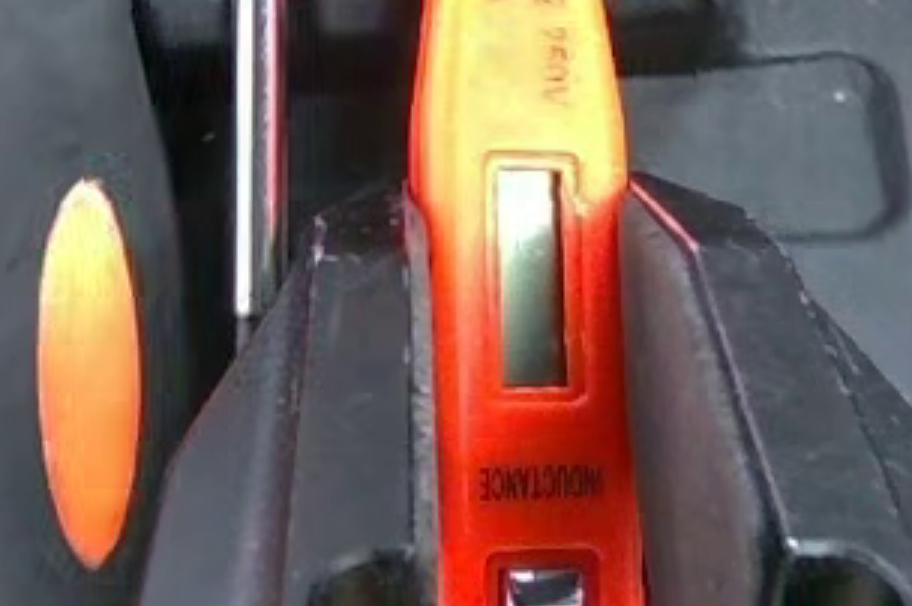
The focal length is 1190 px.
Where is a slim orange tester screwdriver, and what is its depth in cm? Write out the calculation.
Pixel: (514, 181)
Edge pixels: (413, 146), (626, 139)
Size in pixels = √((626 − 413)² + (146 − 139)²) = 213 px
Actual size ≈ 1.7 cm
Distance from the camera = focal length × actual size / size in pixels = 1190 × 1.7 / 213 = 9.5 cm
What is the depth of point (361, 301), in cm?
8.0
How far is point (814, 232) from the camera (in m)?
0.11
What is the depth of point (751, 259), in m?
0.08
